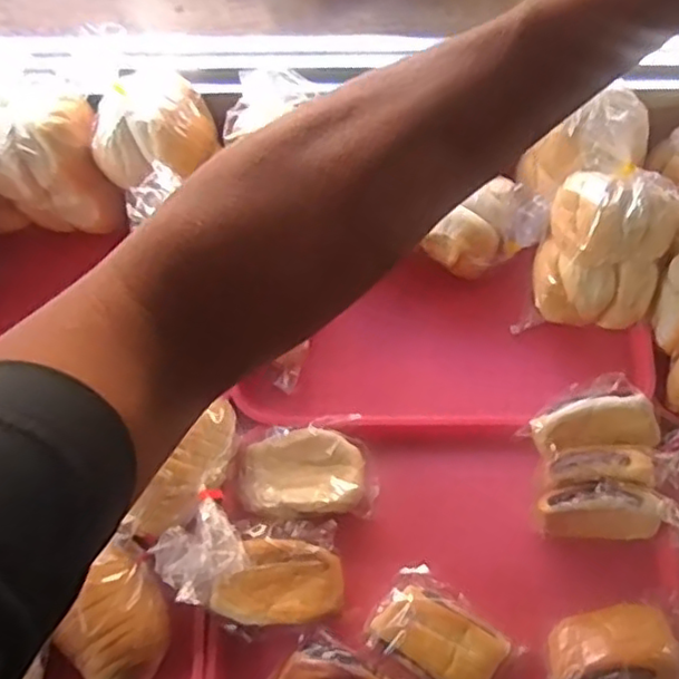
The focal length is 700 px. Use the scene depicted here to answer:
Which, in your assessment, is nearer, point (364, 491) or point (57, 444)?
point (57, 444)

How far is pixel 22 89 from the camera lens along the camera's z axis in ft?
2.238

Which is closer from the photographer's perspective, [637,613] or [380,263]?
[380,263]

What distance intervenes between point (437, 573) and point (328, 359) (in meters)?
0.233

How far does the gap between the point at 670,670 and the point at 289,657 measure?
31.8cm

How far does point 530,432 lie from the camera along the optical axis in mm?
619

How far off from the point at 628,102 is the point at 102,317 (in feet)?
1.787

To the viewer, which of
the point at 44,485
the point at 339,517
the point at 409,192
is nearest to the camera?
the point at 44,485

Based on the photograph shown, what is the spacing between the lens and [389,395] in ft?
2.340

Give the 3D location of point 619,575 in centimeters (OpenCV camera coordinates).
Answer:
(25.8, 21.8, 60.5)

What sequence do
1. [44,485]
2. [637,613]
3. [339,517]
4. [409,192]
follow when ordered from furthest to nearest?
1. [339,517]
2. [637,613]
3. [409,192]
4. [44,485]

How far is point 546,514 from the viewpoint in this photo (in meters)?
0.582

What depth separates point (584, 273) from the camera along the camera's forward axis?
625mm

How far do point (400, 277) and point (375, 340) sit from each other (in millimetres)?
69

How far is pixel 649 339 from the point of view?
659 mm

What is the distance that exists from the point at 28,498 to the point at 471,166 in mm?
192

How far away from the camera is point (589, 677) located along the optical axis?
52.0cm

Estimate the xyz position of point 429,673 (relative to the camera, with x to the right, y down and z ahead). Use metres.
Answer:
(0.077, 0.282, 0.571)

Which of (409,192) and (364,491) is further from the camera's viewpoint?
(364,491)

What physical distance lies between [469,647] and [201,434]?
0.290 meters

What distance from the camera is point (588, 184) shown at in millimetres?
608

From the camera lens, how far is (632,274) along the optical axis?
62.6 cm

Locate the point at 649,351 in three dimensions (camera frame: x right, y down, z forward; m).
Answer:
(0.306, 0.012, 0.656)
